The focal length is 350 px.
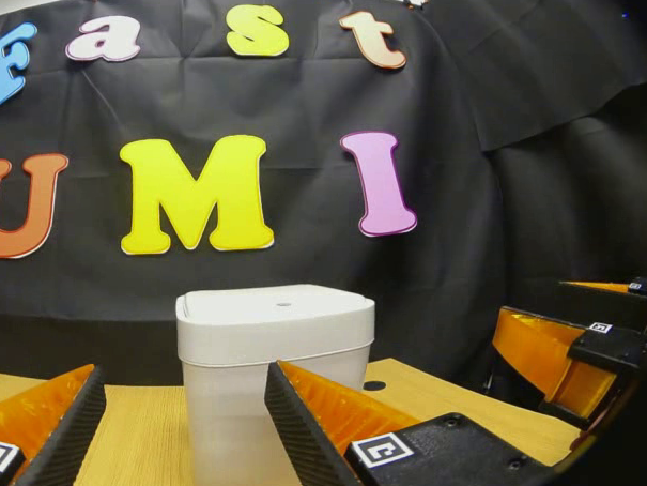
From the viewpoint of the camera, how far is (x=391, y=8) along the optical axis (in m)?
0.965

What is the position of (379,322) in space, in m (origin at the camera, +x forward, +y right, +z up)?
(0.838, 0.151, -0.221)

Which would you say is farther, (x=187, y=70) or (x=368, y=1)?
(x=368, y=1)

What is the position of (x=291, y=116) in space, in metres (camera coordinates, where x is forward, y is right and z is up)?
(0.798, -0.061, 0.353)

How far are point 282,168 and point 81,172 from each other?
1.532 ft

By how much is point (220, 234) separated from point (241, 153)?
0.219 meters

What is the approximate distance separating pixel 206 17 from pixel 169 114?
0.381 metres

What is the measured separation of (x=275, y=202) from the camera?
30.12 inches

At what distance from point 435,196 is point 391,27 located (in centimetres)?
67.2

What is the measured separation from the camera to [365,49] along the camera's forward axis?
0.898 meters

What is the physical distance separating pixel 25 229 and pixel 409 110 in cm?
105.0

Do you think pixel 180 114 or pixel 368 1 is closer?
pixel 180 114

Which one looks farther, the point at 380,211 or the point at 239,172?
the point at 380,211

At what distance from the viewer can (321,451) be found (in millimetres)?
86

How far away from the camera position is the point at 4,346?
1.501 feet

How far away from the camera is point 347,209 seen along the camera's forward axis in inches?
32.71

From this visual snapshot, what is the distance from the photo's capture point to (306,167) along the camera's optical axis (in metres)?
0.802

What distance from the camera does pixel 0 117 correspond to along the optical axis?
0.498 metres

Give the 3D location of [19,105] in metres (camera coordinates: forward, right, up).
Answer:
(0.521, -0.704, 0.398)

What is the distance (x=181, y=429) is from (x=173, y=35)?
39.82 inches

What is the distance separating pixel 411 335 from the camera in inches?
33.30
